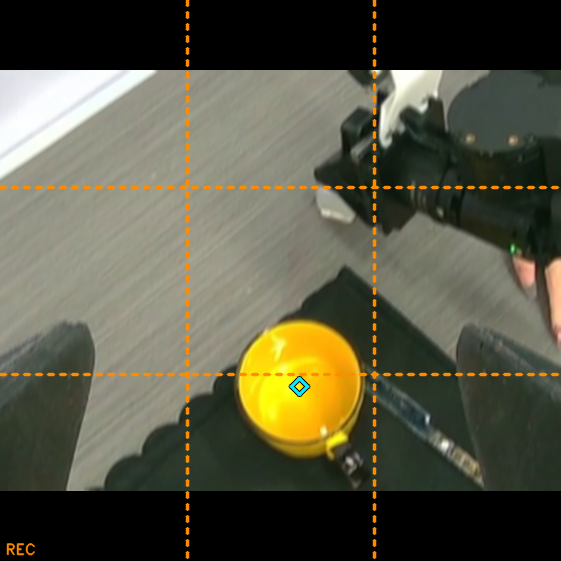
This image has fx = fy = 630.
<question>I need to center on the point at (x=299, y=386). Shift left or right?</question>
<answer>right</answer>
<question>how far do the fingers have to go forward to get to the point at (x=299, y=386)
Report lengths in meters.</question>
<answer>0.17</answer>
